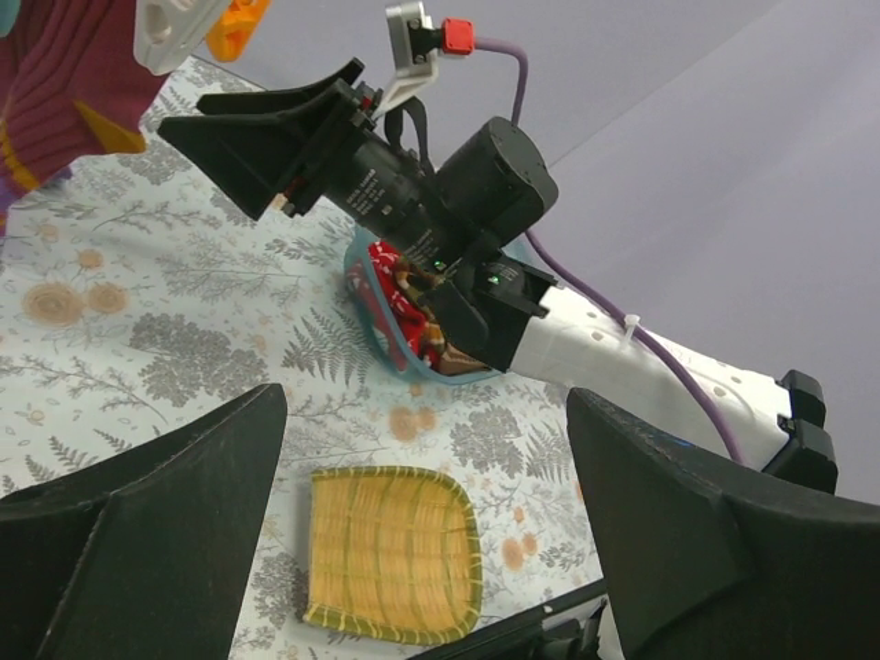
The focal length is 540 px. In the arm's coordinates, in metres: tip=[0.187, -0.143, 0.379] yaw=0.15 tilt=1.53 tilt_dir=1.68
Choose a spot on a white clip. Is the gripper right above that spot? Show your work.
White clip: pixel (190, 24)
Spot straight below the gripper: (55, 590)
Gap right in the image: about -0.092 m, ignoring height (the point only appears right of the landing spot because of the viewpoint)
Gap up in the image: about 0.197 m
Image right, in the arm's axes = (cos(yaw), sin(yaw)) = (cos(0.15), sin(0.15)) = (0.989, 0.149)
Image up, in the arm's axes = (-sin(yaw), cos(yaw)) = (-0.149, 0.989)
Move = gap right * image right + gap up * image up = -0.092 * (0.989, 0.149) + 0.197 * (-0.149, 0.989) = (-0.120, 0.181) m
Target = tip + move = (0.187, -0.143) + (-0.120, 0.181) = (0.067, 0.038) m
Distance to move = sqrt((-0.120)^2 + 0.181^2) = 0.217 m
Lined up (within 0.02 m)? 0.217 >= 0.02, so no
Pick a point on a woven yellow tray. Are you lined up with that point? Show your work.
Woven yellow tray: pixel (395, 571)
Spot straight below the gripper: (55, 590)
Gap right in the image: about 0.283 m
Gap up in the image: about 0.055 m
Image right, in the arm's axes = (cos(yaw), sin(yaw)) = (cos(0.15), sin(0.15)) = (0.989, 0.149)
Image up, in the arm's axes = (-sin(yaw), cos(yaw)) = (-0.149, 0.989)
Move = gap right * image right + gap up * image up = 0.283 * (0.989, 0.149) + 0.055 * (-0.149, 0.989) = (0.272, 0.097) m
Target = tip + move = (0.187, -0.143) + (0.272, 0.097) = (0.459, -0.046) m
Distance to move = sqrt(0.272^2 + 0.097^2) = 0.289 m
Lined up (within 0.02 m)? 0.289 >= 0.02, so no
